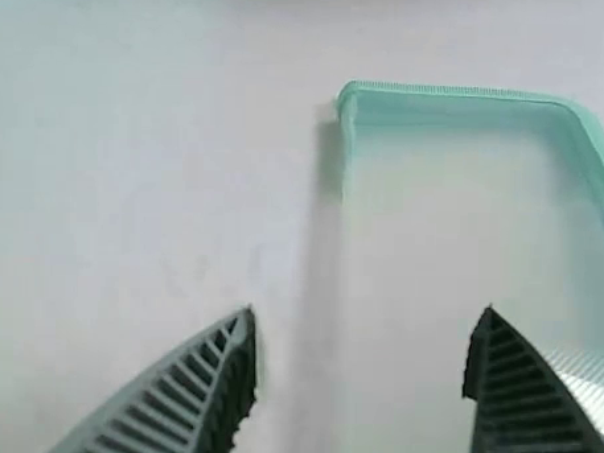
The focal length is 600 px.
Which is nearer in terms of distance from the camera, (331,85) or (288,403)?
(288,403)

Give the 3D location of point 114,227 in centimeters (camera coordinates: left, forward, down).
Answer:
(7.9, 25.0, 0.1)

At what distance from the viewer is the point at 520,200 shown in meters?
0.251

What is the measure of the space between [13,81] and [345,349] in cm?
21.6

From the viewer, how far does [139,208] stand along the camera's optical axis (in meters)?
0.257

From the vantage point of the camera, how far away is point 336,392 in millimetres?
208

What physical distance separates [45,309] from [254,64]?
159 millimetres

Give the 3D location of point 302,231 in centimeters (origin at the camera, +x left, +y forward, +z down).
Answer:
(0.0, 24.7, 0.2)

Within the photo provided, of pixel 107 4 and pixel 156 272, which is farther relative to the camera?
pixel 107 4

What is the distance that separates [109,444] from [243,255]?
15.2cm

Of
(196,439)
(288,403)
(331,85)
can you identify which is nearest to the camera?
(196,439)

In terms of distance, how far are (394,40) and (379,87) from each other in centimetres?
5.5

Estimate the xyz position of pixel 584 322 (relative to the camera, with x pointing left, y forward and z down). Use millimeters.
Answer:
(-102, 223, 35)

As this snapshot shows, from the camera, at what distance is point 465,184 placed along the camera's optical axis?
256 mm

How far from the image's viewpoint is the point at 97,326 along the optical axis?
0.734 feet

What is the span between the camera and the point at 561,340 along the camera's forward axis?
22.0 centimetres

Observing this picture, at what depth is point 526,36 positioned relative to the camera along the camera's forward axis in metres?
0.322

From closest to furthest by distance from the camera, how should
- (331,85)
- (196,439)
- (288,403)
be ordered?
1. (196,439)
2. (288,403)
3. (331,85)

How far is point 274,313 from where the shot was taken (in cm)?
22.6

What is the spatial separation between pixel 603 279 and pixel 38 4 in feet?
1.030

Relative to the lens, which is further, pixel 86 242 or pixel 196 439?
pixel 86 242

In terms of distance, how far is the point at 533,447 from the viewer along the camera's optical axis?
94 millimetres

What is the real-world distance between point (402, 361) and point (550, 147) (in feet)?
0.403
